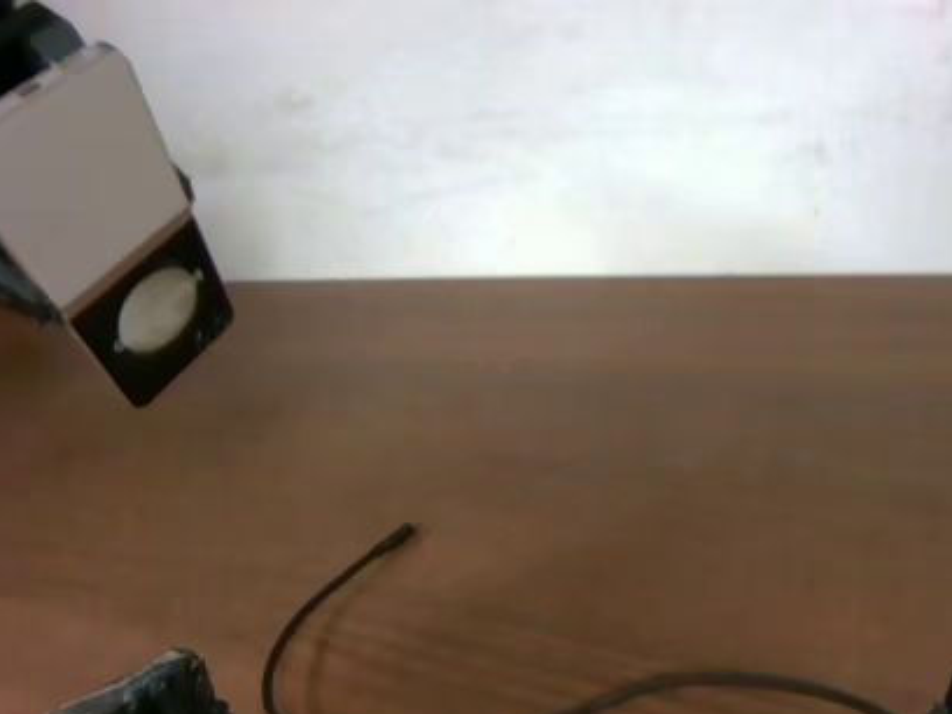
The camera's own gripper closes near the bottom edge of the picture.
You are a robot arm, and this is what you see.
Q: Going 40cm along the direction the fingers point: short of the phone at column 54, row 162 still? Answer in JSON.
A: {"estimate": false}
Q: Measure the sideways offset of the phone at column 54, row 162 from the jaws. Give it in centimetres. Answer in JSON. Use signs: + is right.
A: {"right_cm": -18.7}
